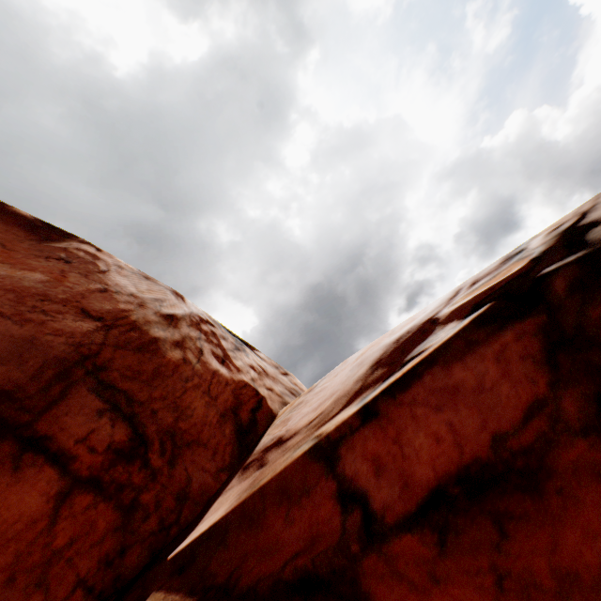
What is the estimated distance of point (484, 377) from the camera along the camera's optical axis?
312cm

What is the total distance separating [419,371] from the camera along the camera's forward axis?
11.7 feet

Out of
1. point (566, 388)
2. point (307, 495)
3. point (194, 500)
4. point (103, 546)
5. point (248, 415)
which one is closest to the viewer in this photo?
point (566, 388)

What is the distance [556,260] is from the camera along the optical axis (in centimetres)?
333

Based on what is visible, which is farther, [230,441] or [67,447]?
[230,441]

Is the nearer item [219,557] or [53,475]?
[219,557]

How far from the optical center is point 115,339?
17.9 feet

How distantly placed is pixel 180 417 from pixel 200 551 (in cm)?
241

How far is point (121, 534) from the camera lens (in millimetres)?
4336

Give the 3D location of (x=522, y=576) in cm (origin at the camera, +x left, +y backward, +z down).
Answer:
(-162, -219, 201)

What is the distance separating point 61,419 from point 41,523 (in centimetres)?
124

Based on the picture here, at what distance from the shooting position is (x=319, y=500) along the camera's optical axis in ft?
10.8

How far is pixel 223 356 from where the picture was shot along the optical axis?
7773 millimetres

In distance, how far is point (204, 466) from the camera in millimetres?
5418

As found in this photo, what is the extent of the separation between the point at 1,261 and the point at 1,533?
4.84m

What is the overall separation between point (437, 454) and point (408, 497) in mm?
484

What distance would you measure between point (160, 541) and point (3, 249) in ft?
21.2

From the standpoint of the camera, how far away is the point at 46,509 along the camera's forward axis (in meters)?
3.88

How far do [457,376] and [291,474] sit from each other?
2281 mm

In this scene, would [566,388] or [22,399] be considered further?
[22,399]

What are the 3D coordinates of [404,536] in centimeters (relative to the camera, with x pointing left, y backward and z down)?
(-93, -268, 211)

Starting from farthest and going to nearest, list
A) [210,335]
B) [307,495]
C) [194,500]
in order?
[210,335] → [194,500] → [307,495]

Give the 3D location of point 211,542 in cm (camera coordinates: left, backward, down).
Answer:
(110, -374, 301)
